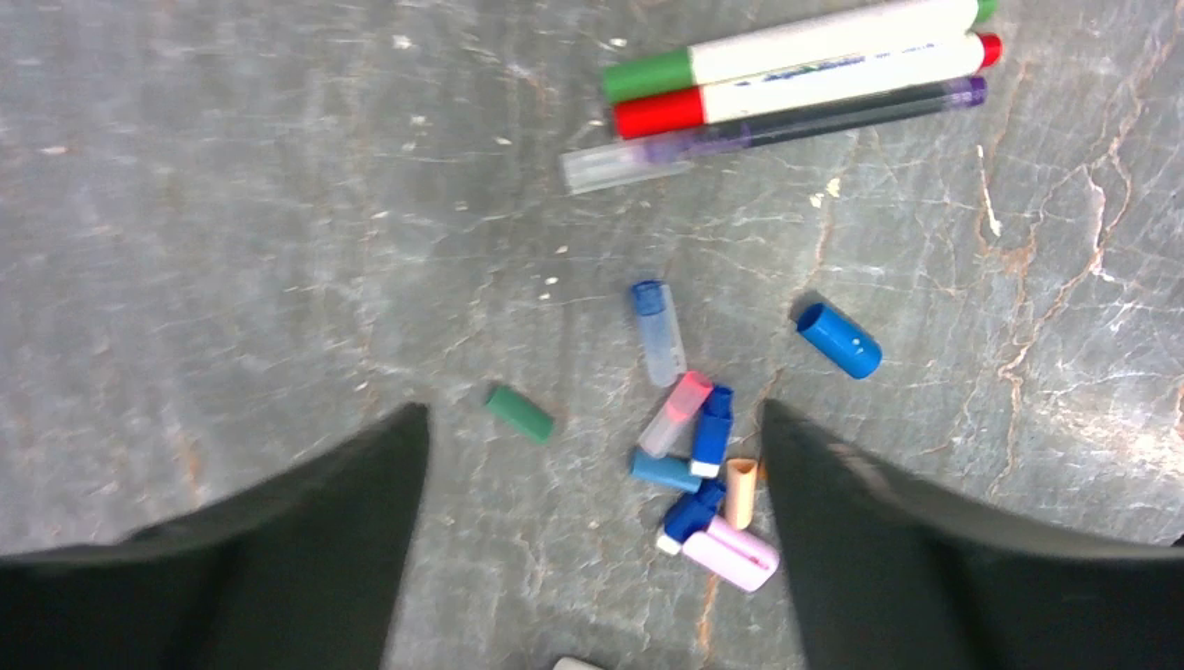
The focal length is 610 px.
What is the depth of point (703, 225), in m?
0.227
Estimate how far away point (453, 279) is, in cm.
24.6
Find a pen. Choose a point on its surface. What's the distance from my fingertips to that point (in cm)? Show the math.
Where the fingertips would meet: pixel (593, 412), depth: about 14.9 cm
Pen: pixel (651, 157), depth: about 21.1 cm
Ahead = object depth - fingertip depth = 21.1 - 14.9 = 6.2 cm
Right of the fingertips: about 1.9 cm
Down from the fingertips: about -8.2 cm
Straight-line distance = sqrt(ahead^2 + right^2 + down^2) = sqrt(6.2^2 + 1.9^2 + (-8.2)^2) = 10.5 cm
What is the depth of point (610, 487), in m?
0.278
